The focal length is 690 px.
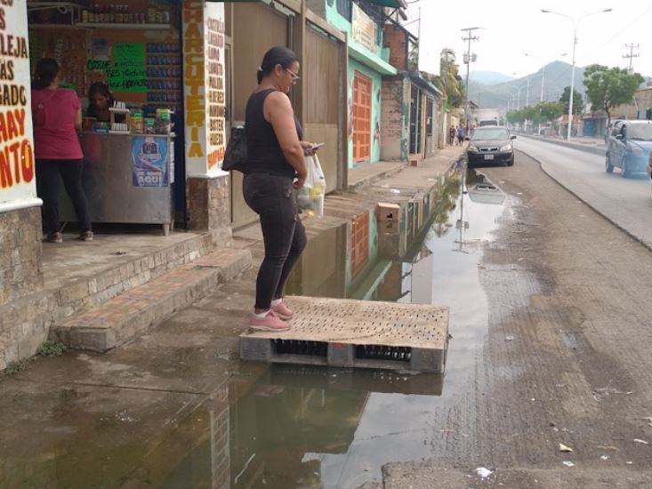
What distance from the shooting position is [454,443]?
3.72m

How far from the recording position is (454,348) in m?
5.36

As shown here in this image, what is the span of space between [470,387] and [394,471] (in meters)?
1.33

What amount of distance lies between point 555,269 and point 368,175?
11.6 m

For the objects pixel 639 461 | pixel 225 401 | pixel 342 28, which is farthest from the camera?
pixel 342 28

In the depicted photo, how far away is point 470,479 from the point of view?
330cm

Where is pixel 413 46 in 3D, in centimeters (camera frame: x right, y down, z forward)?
(383, -870, 3062)

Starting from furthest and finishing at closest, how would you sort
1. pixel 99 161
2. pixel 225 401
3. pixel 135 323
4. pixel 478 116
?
1. pixel 478 116
2. pixel 99 161
3. pixel 135 323
4. pixel 225 401

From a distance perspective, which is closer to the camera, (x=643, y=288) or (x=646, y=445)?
(x=646, y=445)

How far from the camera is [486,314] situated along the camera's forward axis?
639 cm

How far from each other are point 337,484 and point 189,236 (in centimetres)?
450

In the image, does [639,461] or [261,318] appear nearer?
[639,461]

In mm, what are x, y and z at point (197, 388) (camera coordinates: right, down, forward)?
(-818, 911, 4377)

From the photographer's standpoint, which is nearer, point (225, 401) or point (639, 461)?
point (639, 461)

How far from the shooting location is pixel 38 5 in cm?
737

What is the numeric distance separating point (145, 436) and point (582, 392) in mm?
2703

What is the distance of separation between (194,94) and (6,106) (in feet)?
10.7

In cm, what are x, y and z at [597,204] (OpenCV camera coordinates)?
(561, -82, 1450)

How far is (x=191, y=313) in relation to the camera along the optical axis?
19.7ft

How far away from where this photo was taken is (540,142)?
68.7 meters

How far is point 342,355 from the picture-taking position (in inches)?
184

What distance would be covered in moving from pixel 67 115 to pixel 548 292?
16.6ft

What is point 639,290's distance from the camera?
7248 mm
